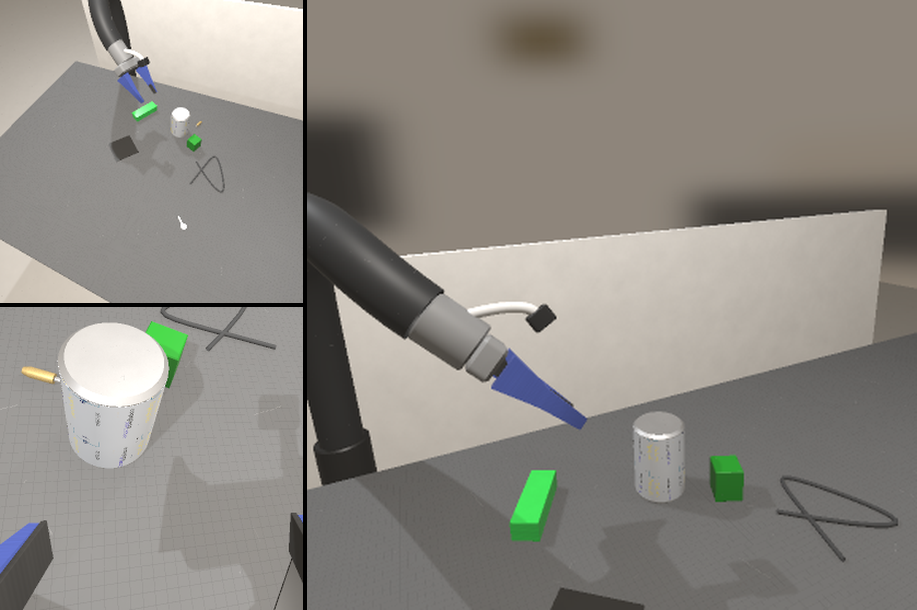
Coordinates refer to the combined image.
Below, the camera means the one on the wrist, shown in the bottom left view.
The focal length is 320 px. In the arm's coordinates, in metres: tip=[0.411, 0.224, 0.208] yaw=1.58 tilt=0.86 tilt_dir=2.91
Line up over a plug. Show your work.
Plug: pixel (40, 375)
Spot straight below the gripper: (130, 579)
Error right in the picture ≈ -0.099 m
Error up in the picture ≈ 0.176 m
Picture right, in the arm's axes = (cos(yaw), sin(yaw)) = (cos(1.58), sin(1.58)) = (-0.009, 1.000)
Picture up, in the arm's axes = (-sin(yaw), cos(yaw)) = (-1.000, -0.009)
Move = error right · picture right + error up · picture up = -0.099 · (-0.009, 1.000) + 0.176 · (-1.000, -0.009) = (-0.175, -0.101) m
New position = tip + move = (0.411, 0.224) + (-0.175, -0.101) = (0.236, 0.123) m
Distance to move = √((-0.175)² + (-0.101)²) = 0.202 m
Already lined up (within 0.02 m)? 0.202 ≥ 0.02, so no
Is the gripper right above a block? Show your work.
Block: pixel (170, 345)
Spot straight below the gripper: (130, 579)
Error right in the picture ≈ 0.020 m
Error up in the picture ≈ 0.204 m
Picture right, in the arm's axes = (cos(yaw), sin(yaw)) = (cos(1.58), sin(1.58)) = (-0.009, 1.000)
Picture up, in the arm's axes = (-sin(yaw), cos(yaw)) = (-1.000, -0.009)
Move = error right · picture right + error up · picture up = 0.020 · (-0.009, 1.000) + 0.204 · (-1.000, -0.009) = (-0.204, 0.018) m
New position = tip + move = (0.411, 0.224) + (-0.204, 0.018) = (0.207, 0.242) m
Distance to move = √((-0.204)² + 0.018²) = 0.205 m
Lined up (within 0.02 m)? 0.205 ≥ 0.02, so no
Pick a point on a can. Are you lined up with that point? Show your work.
Can: pixel (110, 391)
Spot straight below the gripper: (130, 579)
Error right in the picture ≈ -0.028 m
Error up in the picture ≈ 0.095 m
Picture right, in the arm's axes = (cos(yaw), sin(yaw)) = (cos(1.58), sin(1.58)) = (-0.009, 1.000)
Picture up, in the arm's axes = (-sin(yaw), cos(yaw)) = (-1.000, -0.009)
Move = error right · picture right + error up · picture up = -0.028 · (-0.009, 1.000) + 0.095 · (-1.000, -0.009) = (-0.095, -0.029) m
New position = tip + move = (0.411, 0.224) + (-0.095, -0.029) = (0.316, 0.195) m
Distance to move = √((-0.095)² + (-0.029)²) = 0.099 m
Lined up (within 0.02 m)? 0.099 ≥ 0.02, so no
